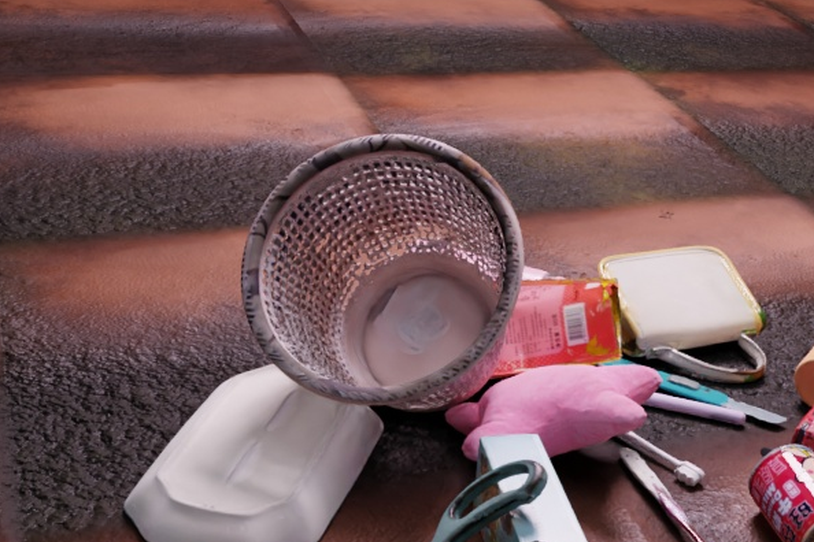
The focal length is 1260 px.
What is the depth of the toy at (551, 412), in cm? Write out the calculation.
Edges: (445, 416), (643, 406)
Physical size ≈ 17.4 cm
Apparent size = √((643 − 445)² + (416 − 406)²) = 198 px
Distance from the camera = focal length × physical size / apparent size = 1260 × 17.4 / 198 = 110.7 cm
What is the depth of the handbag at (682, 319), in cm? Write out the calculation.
Edges: (620, 315), (764, 315)
Physical size ≈ 14.9 cm
Apparent size = 764 − 620 = 144 px
Distance from the camera = focal length × physical size / apparent size = 1260 × 14.9 / 144 = 130.4 cm
